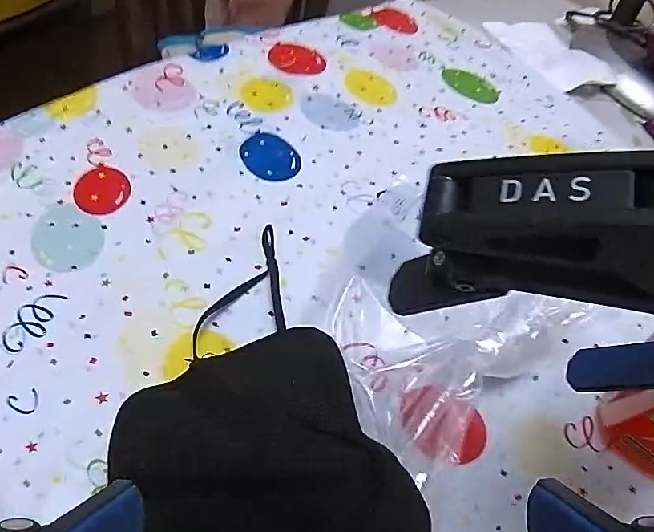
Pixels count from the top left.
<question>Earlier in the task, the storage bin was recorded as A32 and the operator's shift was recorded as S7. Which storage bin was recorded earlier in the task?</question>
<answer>The storage bin was recorded as A32.</answer>
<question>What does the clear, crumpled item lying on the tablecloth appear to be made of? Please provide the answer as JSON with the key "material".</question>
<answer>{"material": "plastic"}</answer>
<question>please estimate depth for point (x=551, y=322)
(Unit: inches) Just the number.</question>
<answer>12.9</answer>
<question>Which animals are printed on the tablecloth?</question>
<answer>The tablecloth is printed with balloons, streamers and confetti rather than animals.</answer>
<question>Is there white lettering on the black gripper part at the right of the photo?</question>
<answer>Yes, there is.</answer>
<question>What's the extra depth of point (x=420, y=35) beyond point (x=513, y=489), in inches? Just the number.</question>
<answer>9.8</answer>
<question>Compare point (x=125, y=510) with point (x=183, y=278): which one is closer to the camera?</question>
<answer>point (x=125, y=510)</answer>
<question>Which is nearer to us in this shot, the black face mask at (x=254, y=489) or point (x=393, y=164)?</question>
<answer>black face mask at (x=254, y=489)</answer>
